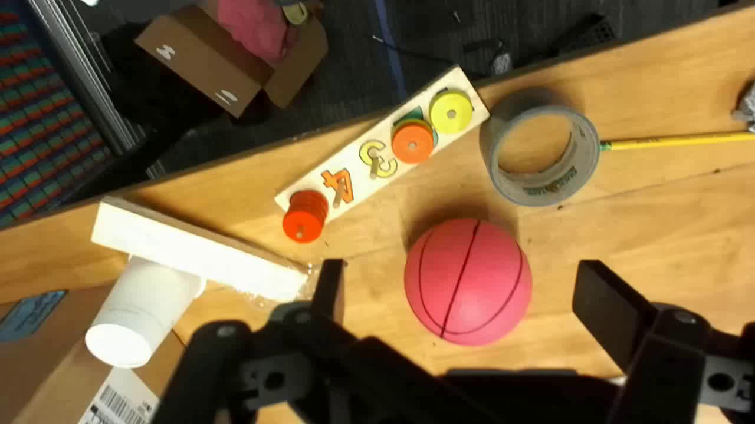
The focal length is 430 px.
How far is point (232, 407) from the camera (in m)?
0.090
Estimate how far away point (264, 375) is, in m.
0.111
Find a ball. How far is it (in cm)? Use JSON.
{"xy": [468, 283], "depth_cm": 36.3}
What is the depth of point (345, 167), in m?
0.408
